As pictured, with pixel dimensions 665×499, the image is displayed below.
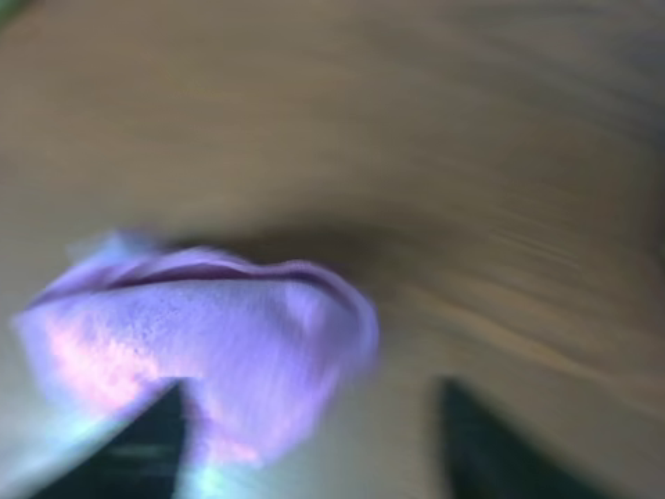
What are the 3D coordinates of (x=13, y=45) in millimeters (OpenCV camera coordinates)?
(-292, -187, 390)

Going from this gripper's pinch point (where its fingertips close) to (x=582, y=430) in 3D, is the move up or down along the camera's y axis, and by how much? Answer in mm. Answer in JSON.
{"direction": "down", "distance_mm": 94}

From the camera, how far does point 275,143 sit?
36.6cm

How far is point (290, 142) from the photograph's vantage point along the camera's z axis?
366mm

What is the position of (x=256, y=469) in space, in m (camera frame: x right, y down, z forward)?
(-0.057, 0.165, 0.334)

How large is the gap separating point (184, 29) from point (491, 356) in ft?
1.21

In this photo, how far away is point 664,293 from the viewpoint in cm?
33.7

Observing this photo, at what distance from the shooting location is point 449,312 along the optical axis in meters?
0.34

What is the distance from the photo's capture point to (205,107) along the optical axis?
0.37 meters

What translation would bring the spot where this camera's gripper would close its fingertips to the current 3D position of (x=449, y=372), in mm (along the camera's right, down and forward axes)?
(92, 56, 243)

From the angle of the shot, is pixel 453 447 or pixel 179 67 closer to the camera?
pixel 453 447

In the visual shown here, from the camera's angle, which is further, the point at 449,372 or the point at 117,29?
the point at 117,29

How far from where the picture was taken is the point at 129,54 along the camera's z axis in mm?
383

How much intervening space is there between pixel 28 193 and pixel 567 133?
0.45 m

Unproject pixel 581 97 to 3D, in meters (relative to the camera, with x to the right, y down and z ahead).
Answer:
(0.193, -0.118, 0.359)

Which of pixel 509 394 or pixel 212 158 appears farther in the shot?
pixel 212 158

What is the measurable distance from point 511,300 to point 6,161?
0.44m

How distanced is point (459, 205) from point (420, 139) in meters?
0.06

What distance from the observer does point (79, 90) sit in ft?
1.25

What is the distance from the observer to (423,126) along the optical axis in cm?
36.2

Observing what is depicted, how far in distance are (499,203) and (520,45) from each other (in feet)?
0.43

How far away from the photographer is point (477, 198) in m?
0.35

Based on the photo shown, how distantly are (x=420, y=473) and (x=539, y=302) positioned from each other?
0.15 meters

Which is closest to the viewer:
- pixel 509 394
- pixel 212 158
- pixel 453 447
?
pixel 453 447

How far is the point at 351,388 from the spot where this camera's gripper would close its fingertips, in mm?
255

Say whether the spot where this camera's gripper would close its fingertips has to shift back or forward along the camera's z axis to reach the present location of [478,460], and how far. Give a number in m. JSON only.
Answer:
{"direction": "back", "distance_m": 0.025}

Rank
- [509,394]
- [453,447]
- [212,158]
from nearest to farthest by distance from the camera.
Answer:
[453,447], [509,394], [212,158]
